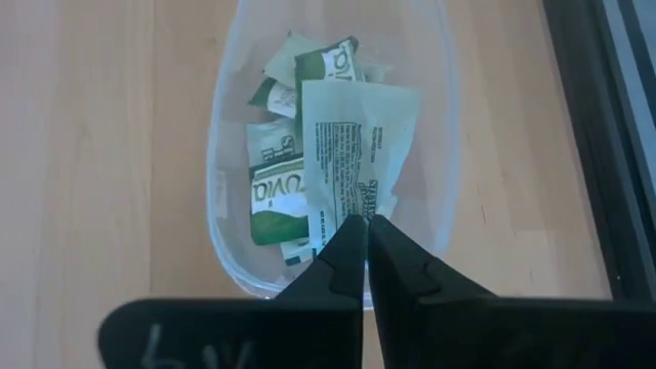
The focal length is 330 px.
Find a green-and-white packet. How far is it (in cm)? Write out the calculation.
Position in the image: (279, 206)
Edges: (272, 122), (280, 241)
Size in pixels = √((280 − 272)² + (241 − 122)²) = 119 px
Physical size ≈ 5.7 cm
Depth = focal length × physical size ÷ size in pixels = 330 × 5.7 ÷ 119 = 15.8 cm
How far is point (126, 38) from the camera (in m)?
0.171
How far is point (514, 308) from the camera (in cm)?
3.5
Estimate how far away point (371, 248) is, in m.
0.087
